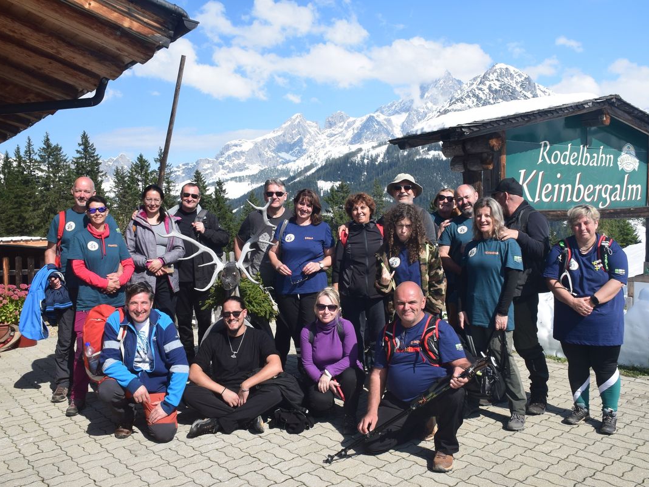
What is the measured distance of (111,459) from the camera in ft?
12.6

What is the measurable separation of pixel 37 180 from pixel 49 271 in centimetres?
6070

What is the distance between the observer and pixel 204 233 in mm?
5468

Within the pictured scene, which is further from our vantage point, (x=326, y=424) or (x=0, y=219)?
(x=0, y=219)

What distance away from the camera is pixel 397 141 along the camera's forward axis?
612 centimetres

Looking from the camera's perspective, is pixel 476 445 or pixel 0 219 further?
pixel 0 219

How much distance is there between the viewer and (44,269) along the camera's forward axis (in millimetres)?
5015

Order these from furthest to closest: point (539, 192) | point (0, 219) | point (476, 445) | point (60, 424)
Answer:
point (0, 219) > point (539, 192) > point (60, 424) > point (476, 445)

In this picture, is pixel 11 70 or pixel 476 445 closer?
pixel 476 445

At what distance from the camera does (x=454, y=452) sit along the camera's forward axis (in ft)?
11.7

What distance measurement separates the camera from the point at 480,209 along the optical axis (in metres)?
4.21

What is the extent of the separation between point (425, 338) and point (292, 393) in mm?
1288

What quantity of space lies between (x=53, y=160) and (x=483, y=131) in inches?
2798

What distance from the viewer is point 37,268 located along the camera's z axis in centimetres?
1186

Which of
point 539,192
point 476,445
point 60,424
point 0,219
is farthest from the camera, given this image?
point 0,219

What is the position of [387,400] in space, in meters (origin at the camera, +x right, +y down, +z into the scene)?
(0.48, 1.19, 3.99)

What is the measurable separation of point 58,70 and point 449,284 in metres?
5.00

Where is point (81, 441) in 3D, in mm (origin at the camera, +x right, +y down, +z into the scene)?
(-1924, 1567, 4202)

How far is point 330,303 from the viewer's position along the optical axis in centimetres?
431

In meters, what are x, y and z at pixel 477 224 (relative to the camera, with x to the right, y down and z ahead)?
(1.23, -0.16, 4.23)

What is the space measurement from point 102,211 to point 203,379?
5.91 ft

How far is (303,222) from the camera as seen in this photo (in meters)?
5.03

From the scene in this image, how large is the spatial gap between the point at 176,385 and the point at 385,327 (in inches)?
67.8
